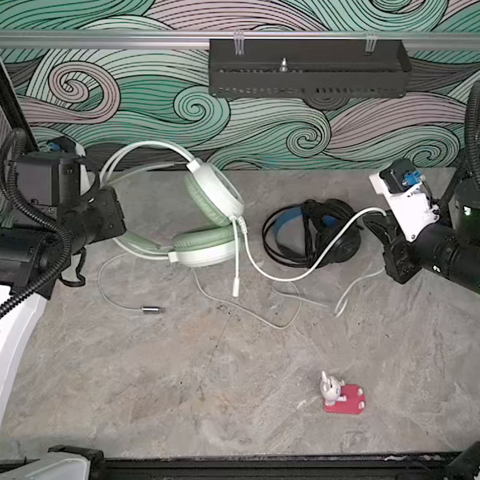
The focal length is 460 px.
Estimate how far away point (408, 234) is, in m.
0.543
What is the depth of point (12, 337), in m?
0.424
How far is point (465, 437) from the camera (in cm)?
82.2
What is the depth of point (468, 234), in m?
0.462
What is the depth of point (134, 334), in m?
0.944
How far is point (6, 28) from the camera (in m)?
0.974
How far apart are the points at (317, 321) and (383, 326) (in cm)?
13.7
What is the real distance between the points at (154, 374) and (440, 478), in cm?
53.0
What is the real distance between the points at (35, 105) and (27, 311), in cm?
84.2
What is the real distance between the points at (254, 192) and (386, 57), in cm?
45.5
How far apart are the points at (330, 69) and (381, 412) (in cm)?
69.0
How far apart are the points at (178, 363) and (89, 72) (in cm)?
68.2
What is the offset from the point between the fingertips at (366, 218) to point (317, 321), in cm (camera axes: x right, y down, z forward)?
-1.5, 22.2, 31.9
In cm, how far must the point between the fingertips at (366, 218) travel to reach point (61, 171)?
40.4
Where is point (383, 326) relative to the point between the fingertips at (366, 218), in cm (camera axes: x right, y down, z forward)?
12.2, 23.1, 31.5
